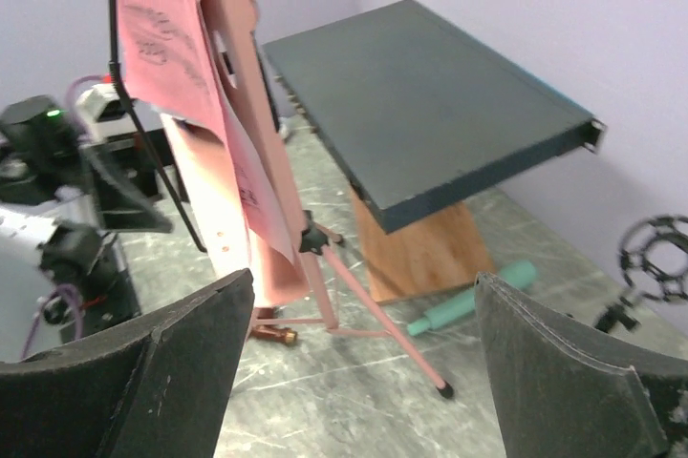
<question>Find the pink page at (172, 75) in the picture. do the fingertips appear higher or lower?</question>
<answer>Lower.</answer>
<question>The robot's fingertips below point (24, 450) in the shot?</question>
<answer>Nope.</answer>
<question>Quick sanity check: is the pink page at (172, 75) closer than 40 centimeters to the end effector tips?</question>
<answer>Yep.</answer>
